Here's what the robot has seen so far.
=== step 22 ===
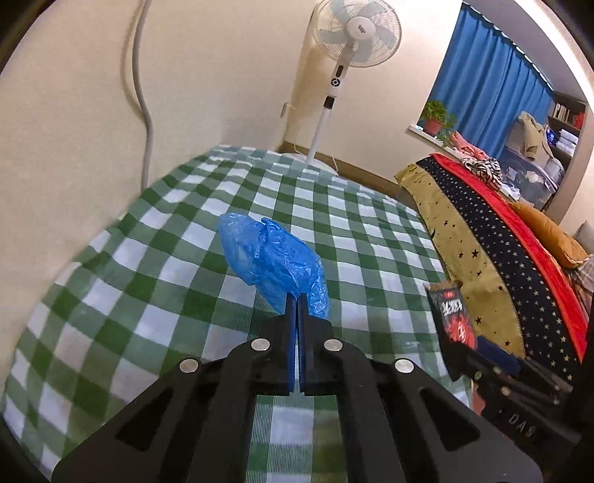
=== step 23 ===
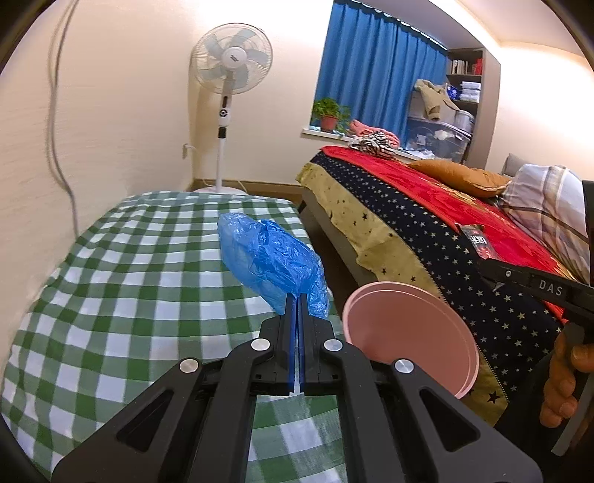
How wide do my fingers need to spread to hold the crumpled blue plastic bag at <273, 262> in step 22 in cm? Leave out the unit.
4.1
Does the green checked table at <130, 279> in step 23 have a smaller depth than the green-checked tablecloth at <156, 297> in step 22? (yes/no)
No.
